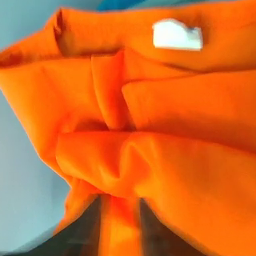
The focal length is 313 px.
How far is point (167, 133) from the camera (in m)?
0.187
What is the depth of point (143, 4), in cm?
20.4
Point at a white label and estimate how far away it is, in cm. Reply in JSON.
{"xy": [178, 34], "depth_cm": 16.1}
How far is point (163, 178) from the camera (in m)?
0.176
